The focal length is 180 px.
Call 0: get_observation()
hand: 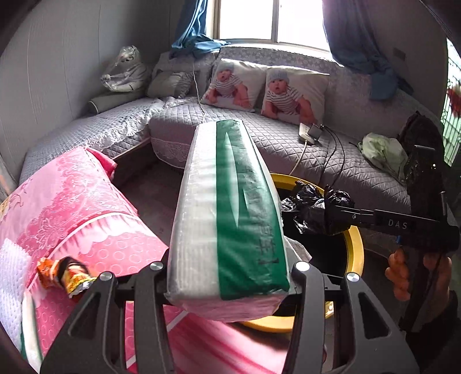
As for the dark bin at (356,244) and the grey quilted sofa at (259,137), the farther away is the grey quilted sofa.
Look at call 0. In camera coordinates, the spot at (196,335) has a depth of 11.6 cm.
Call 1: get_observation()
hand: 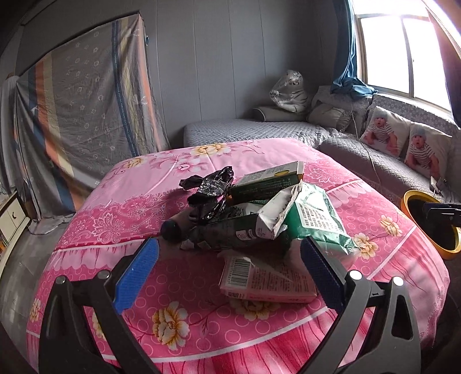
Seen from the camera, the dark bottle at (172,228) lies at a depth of 23.7 cm.
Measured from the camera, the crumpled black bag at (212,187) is 20.0 cm away.
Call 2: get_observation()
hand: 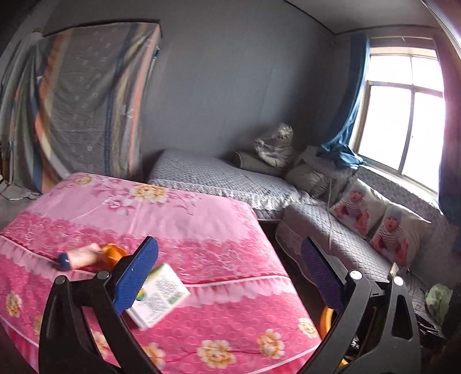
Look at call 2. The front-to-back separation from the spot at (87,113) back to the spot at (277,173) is 98.3 cm.
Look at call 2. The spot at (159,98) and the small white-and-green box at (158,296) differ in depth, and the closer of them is the small white-and-green box at (158,296).
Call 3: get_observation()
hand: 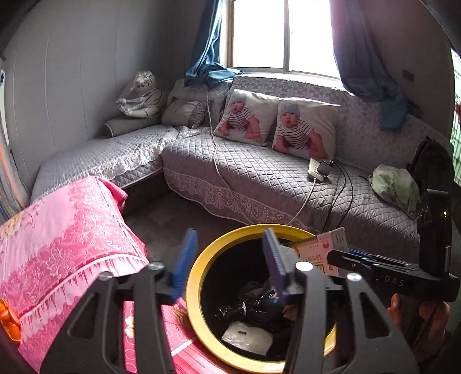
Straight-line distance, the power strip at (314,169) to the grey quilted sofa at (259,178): 26.2 cm.
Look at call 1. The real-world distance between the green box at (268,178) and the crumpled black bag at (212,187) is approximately 7.4 cm.
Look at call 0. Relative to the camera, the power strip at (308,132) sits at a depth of 72.3 cm.
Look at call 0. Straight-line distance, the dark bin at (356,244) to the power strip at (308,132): 62.4 cm.
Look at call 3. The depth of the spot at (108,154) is 93.7 cm.
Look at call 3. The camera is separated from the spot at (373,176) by 69.4 cm.
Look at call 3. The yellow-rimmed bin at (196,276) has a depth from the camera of 24.1 cm.
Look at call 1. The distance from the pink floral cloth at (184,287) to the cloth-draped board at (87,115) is 151.7 cm.
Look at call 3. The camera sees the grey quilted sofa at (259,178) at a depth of 70.7 cm.
